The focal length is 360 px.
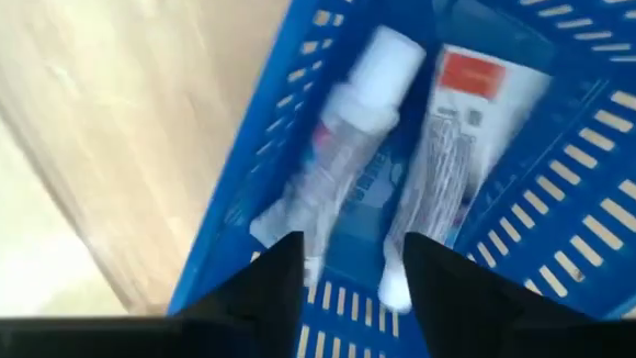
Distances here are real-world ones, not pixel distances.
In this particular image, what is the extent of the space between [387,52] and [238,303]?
0.09 meters

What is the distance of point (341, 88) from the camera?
0.12 m

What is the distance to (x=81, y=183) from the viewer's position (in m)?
0.15

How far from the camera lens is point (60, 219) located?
16.3 cm

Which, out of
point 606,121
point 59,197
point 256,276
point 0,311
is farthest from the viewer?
point 0,311

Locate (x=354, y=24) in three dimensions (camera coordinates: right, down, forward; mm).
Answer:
(12, -51, 119)

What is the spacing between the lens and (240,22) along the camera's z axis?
121 millimetres

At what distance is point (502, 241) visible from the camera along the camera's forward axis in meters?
0.13

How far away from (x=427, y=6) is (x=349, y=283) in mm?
119

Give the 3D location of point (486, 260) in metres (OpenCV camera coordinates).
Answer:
(0.066, 0.032, 0.137)

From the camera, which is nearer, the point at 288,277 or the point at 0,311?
the point at 288,277

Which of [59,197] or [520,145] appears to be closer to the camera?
[520,145]

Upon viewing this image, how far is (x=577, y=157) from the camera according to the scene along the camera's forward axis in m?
0.12

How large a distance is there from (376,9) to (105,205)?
138 millimetres

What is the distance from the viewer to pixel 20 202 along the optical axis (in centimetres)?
16.0

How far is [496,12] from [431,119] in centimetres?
3.9

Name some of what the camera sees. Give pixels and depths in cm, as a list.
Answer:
- blue tray (585, 209): 11.1 cm

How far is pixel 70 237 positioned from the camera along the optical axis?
0.549ft
